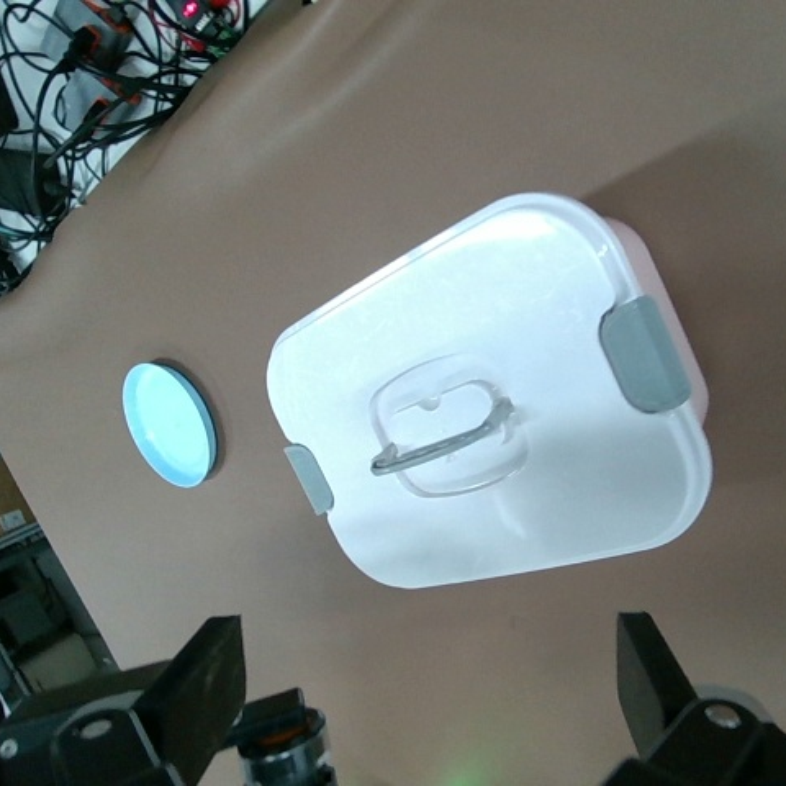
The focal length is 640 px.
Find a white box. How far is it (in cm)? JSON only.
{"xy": [551, 313], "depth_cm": 38.3}
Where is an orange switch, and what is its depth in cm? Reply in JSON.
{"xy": [284, 739], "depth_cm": 22.7}
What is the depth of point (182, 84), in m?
0.693
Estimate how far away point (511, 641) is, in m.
0.703
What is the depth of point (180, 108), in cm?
70.4
